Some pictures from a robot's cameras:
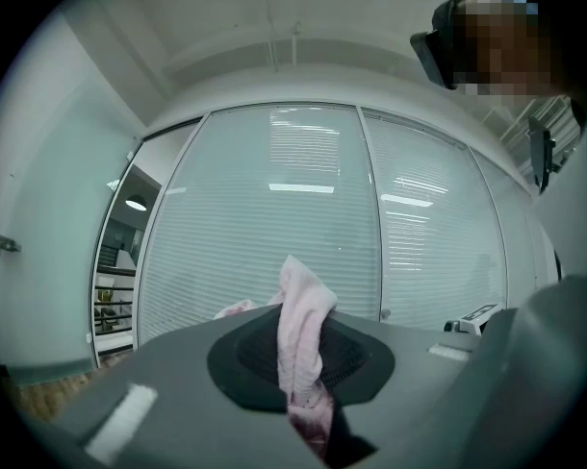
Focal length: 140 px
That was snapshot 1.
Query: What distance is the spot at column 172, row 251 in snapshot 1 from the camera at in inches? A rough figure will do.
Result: 23 inches
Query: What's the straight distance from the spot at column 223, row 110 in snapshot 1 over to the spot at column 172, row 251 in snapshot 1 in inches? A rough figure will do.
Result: 44 inches
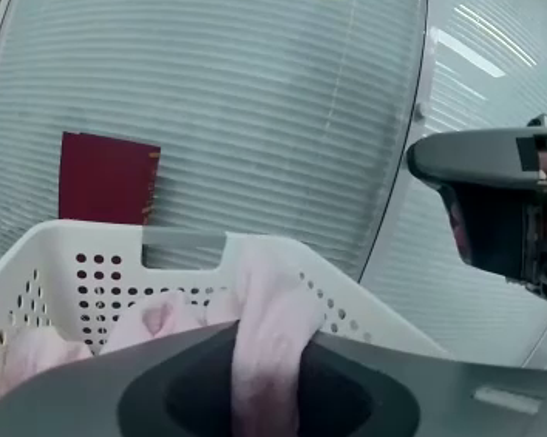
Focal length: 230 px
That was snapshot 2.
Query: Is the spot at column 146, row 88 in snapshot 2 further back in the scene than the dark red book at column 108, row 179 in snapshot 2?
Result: yes
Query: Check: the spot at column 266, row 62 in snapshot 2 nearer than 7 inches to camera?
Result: no
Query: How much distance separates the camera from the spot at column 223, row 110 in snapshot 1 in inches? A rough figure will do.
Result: 35 inches
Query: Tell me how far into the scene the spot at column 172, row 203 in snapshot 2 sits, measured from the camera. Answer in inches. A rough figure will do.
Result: 18 inches
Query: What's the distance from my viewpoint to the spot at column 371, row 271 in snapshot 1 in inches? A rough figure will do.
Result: 20 inches
